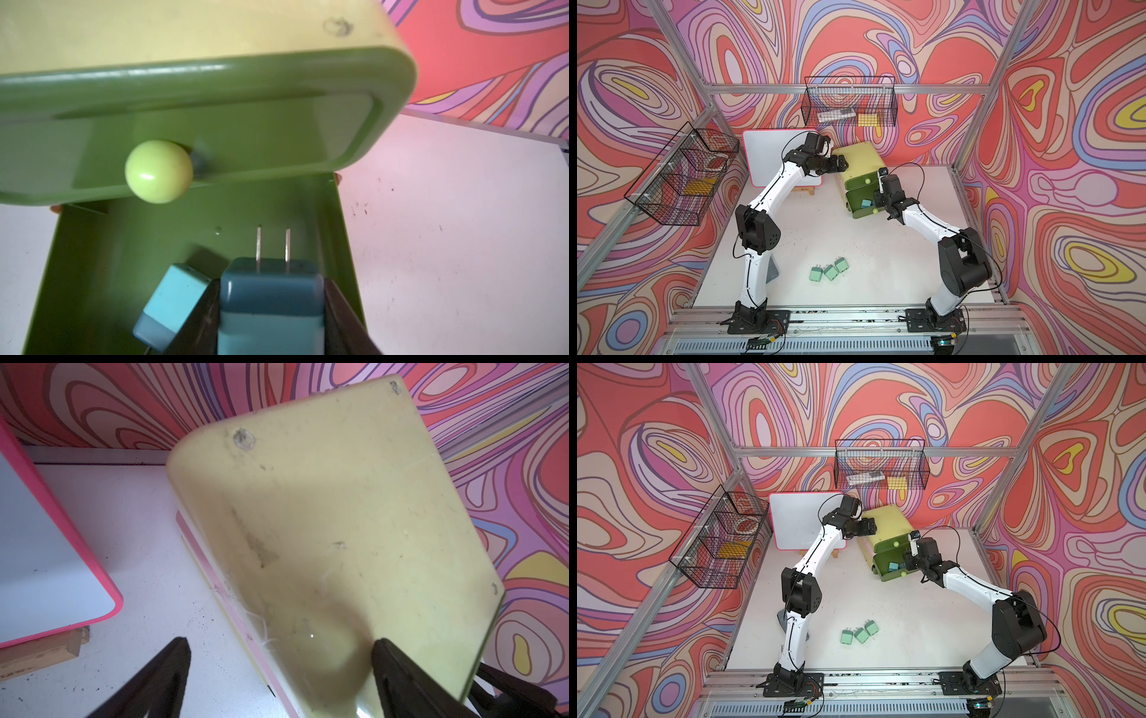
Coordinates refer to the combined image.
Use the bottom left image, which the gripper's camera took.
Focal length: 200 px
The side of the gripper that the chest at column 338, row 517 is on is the right.
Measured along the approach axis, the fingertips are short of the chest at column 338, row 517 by 3.5 cm.
